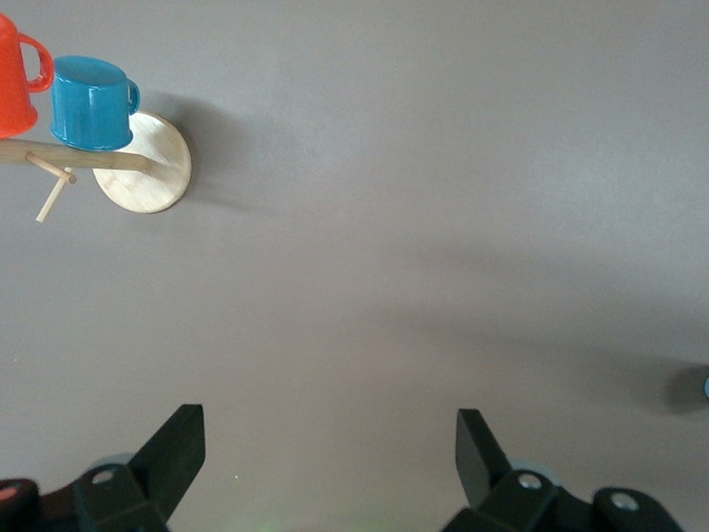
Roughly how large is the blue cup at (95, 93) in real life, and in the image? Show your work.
Actual span ≈ 8.8 cm
Edge pixels: (91, 150), (98, 60)
Apparent span = √((98 - 91)² + (150 - 60)²) = 90 px
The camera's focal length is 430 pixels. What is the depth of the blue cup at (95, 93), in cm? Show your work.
Depth = focal length × actual span / apparent span = 430 × 8.8 / 90 = 42.0 cm
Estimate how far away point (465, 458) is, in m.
0.140
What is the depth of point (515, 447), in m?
0.637
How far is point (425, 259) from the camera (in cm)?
58.4
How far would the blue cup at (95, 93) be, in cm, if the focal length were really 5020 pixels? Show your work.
Depth = focal length × actual span / apparent span = 5020 × 8.8 / 90 = 490.8 cm
